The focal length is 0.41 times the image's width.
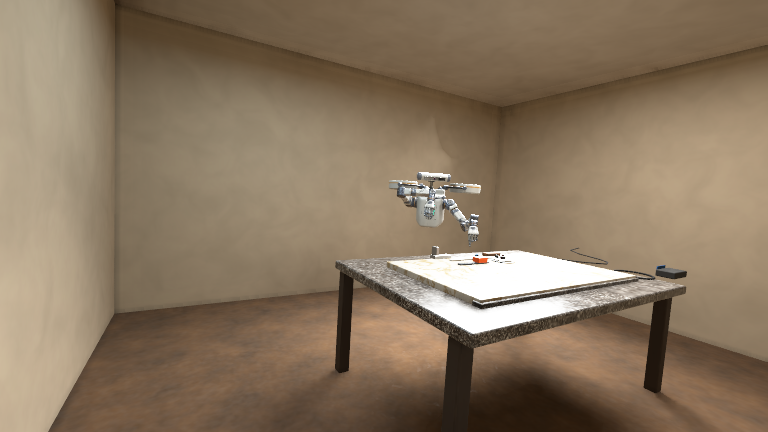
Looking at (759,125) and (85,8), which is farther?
(759,125)

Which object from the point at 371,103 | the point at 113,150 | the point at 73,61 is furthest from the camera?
the point at 371,103

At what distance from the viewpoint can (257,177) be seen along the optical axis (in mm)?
3654

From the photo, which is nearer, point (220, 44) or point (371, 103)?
point (220, 44)

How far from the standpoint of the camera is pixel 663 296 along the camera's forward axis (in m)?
2.067

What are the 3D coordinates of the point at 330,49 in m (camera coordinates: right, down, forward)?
(-0.582, -1.811, 3.616)

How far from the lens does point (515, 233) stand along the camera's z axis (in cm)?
520.0

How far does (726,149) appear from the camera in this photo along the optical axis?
3172 millimetres

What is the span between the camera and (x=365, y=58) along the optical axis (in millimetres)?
3804

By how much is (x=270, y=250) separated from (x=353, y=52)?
7.870ft

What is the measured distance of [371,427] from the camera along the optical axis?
1820 millimetres

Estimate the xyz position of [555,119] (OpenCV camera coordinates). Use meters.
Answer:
(2.405, -1.353, 4.661)

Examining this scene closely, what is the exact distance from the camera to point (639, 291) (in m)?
2.018

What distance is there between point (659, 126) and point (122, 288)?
18.843 ft

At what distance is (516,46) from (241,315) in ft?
12.431

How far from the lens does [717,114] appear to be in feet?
10.598

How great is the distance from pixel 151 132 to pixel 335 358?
2698mm

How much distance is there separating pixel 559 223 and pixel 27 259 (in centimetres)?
505.7

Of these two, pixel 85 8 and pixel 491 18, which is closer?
pixel 85 8

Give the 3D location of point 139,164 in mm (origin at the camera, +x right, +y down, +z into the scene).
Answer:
(-2293, -483, 3118)

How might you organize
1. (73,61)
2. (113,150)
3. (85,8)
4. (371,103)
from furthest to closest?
1. (371,103)
2. (113,150)
3. (85,8)
4. (73,61)

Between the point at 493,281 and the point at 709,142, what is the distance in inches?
123.44

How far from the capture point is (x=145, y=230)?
318.7 cm
